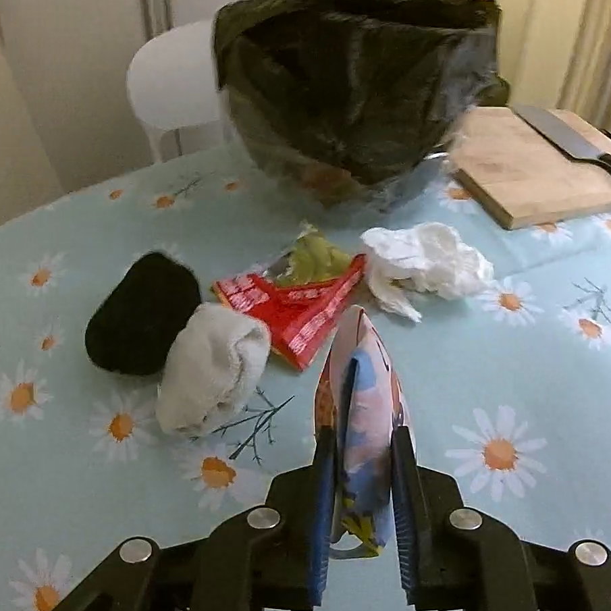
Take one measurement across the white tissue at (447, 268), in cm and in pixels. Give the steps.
Actual span ≈ 9.2 cm
Edge pixels: (367, 278), (491, 263)
Apparent span = √((491 - 367)² + (278 - 263)²) = 125 px
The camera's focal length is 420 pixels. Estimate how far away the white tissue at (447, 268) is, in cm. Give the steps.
Distance from the camera = focal length · actual span / apparent span = 420 · 9.2 / 125 = 30.9 cm
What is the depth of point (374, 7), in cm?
34.2
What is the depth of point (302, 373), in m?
0.27
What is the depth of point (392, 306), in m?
0.30
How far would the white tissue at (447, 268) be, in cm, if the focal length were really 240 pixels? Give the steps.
Distance from the camera = focal length · actual span / apparent span = 240 · 9.2 / 125 = 17.7 cm
